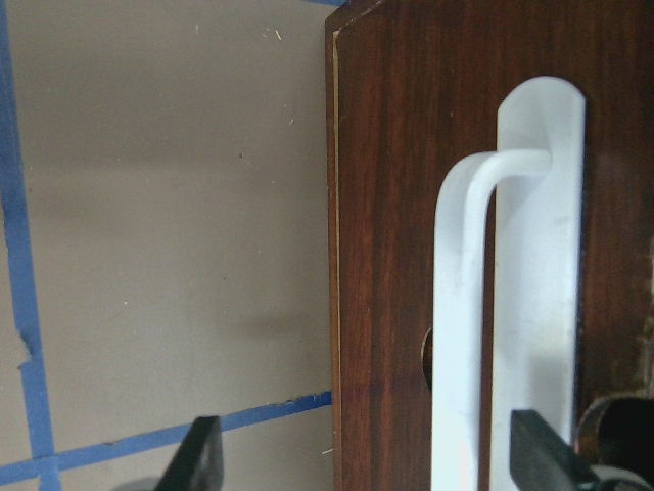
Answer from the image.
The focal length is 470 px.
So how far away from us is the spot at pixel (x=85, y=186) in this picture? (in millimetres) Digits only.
231

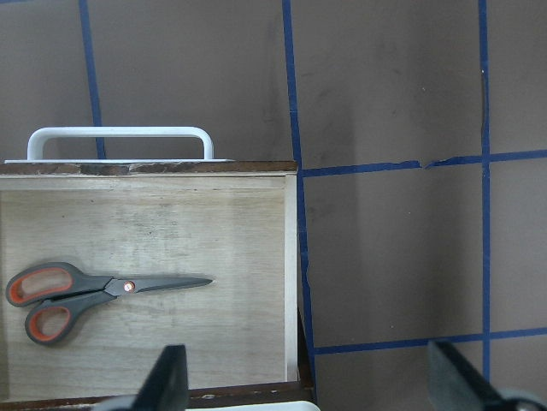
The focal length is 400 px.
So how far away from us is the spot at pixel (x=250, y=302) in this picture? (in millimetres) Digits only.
395

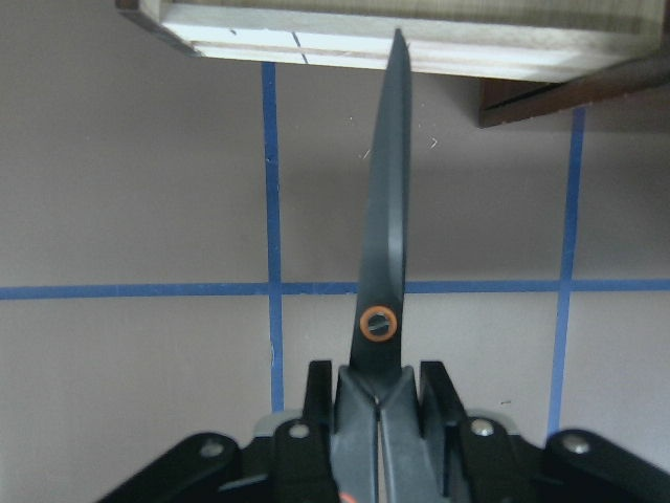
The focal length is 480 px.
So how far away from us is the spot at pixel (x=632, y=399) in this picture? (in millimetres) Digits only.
413

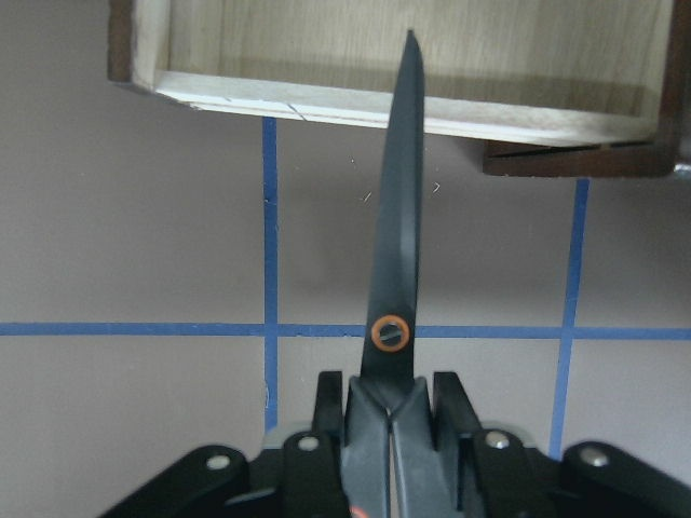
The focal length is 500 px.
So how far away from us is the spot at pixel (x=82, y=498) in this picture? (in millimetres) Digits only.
388

